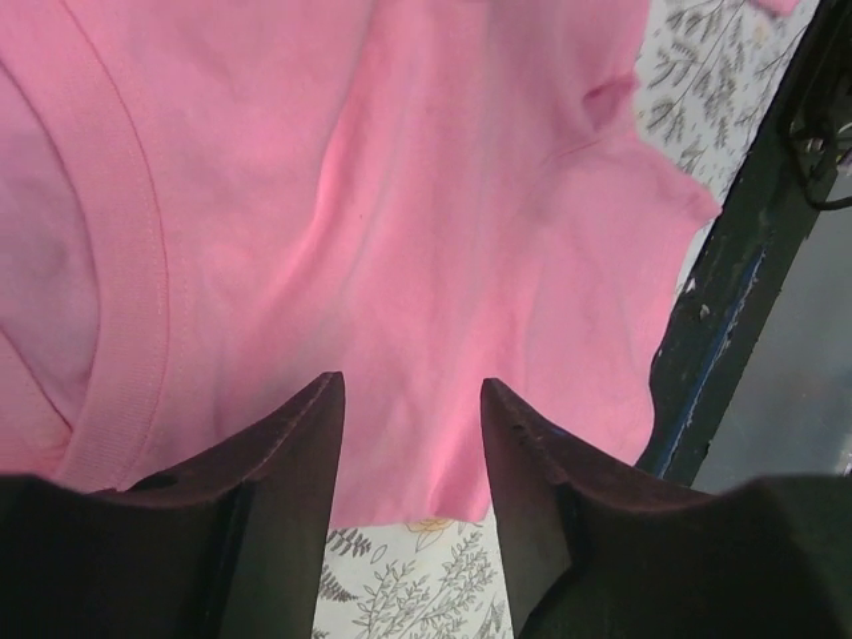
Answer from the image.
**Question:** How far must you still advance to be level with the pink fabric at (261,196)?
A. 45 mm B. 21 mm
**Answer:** A

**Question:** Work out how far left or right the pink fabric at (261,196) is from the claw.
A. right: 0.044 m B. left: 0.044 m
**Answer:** B

